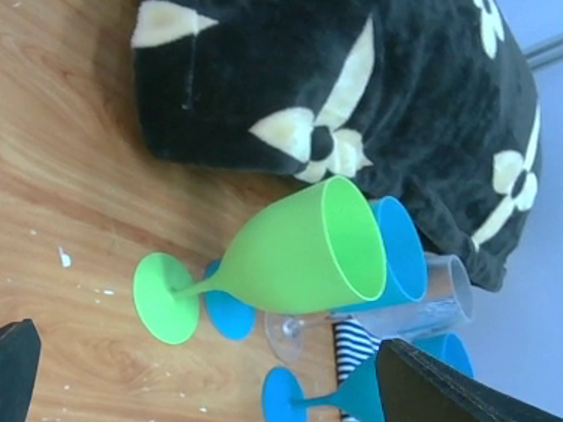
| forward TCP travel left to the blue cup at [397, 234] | 24.3 cm. |
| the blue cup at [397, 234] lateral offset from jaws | 14.5 cm to the right. |
